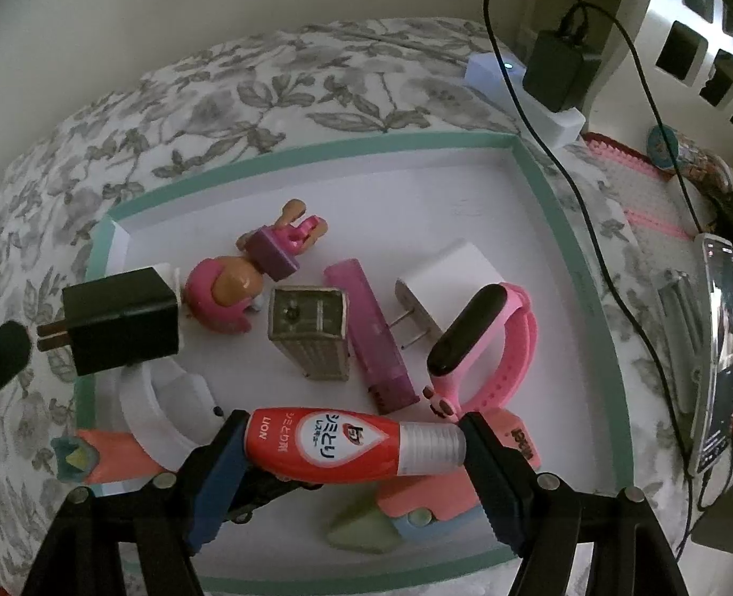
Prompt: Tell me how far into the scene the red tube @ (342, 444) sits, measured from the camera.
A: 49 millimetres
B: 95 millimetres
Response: B

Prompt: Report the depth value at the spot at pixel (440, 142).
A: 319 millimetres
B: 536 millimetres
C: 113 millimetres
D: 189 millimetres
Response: D

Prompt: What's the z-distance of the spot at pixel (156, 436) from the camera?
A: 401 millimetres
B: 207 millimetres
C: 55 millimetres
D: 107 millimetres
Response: D

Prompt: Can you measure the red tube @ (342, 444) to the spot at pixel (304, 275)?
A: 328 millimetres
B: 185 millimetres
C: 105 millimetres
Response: C

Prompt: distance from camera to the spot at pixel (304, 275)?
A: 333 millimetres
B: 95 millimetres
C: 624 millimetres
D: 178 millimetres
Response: D

